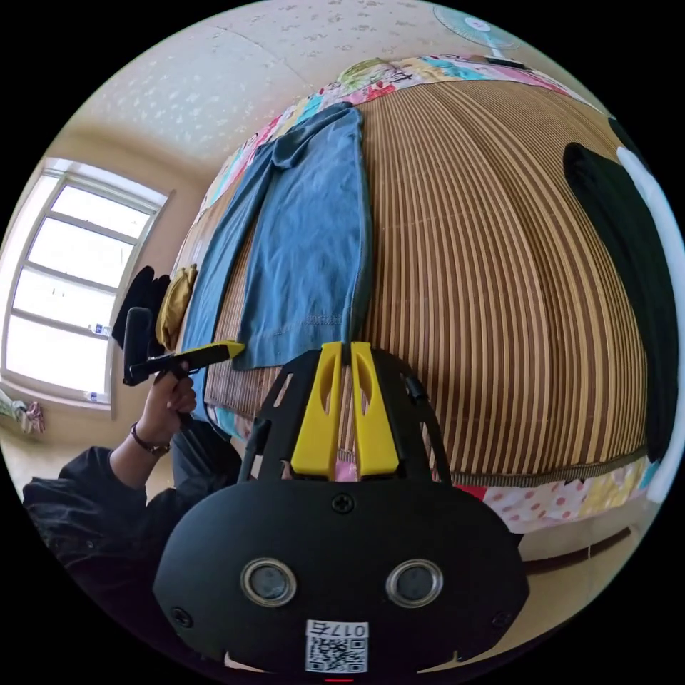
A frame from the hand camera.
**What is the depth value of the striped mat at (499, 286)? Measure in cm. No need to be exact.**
Around 11 cm

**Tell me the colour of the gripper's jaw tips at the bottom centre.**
The jaw tips are yellow.

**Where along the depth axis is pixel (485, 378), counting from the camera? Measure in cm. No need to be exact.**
Around 11 cm

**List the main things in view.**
Trousers, striped mat, grippers, window, fan, dark clothing, a person's arm

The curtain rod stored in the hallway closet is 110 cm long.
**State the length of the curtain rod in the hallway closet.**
110 cm

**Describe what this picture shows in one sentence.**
A fisheye view from a black and yellow gripper shows a pair of blue trousers laid out on a striped mat on a bed, with a person holding another gripper at the left and a bright window behind.

